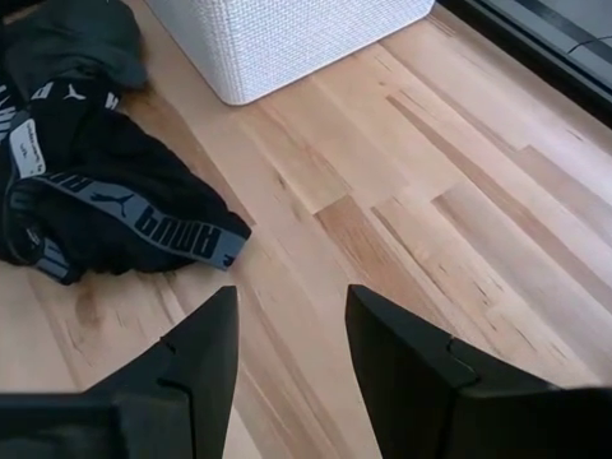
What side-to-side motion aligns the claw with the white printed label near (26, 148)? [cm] Left by 21.1 centimeters.
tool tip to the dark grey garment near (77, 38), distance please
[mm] Around 411 millimeters.
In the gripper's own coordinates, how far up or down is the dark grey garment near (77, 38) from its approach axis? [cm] Up by 9.1 centimeters.
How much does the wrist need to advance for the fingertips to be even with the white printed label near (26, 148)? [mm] Around 258 millimeters.
